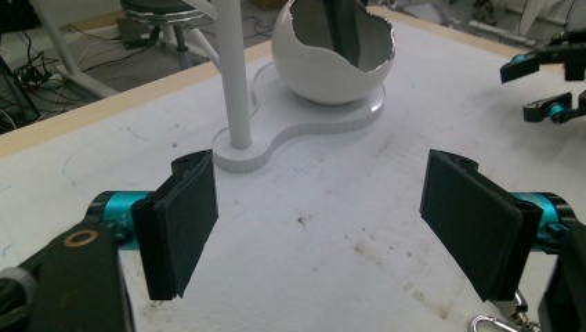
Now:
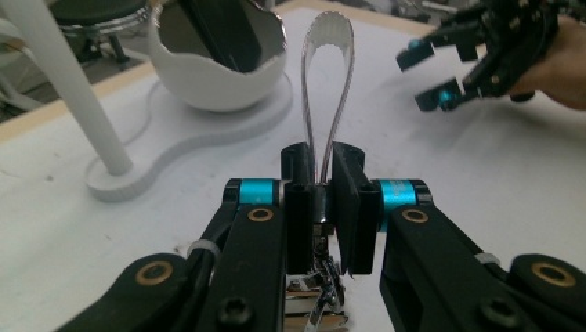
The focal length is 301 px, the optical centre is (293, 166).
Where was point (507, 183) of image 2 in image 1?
out of view
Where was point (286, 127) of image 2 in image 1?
[382, 125]
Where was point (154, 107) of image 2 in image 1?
[260, 93]
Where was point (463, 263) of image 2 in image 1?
on the gripper
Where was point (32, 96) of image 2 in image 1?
[90, 74]
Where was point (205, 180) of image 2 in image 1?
[314, 163]
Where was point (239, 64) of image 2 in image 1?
[352, 61]
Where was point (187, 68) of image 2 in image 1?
[315, 60]
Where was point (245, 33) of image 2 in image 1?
[354, 34]
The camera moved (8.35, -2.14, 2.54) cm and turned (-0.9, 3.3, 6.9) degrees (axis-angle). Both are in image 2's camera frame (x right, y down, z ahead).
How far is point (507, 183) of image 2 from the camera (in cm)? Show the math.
In image 1: out of view, so can't triangulate
Depth by eye ≈ 27.1 cm
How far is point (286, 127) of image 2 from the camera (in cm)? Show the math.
In image 1: (382, 125)
Lens distortion: small
With the camera's turn undone = (382, 125) rotated by (0.9, -3.3, -6.9) degrees = (358, 112)
Shift in x = 358 − 286 = 72 px
Pixels from centre = 358 − 293 = 65 px
Depth = (focal length × move right − pixels from centre × move ahead) / shift = (301 × 8.35 − 65 × 2.54) / 72 = (2513.35 − 165.1) / 72 = 2348.25 / 72 = 32.6 cm
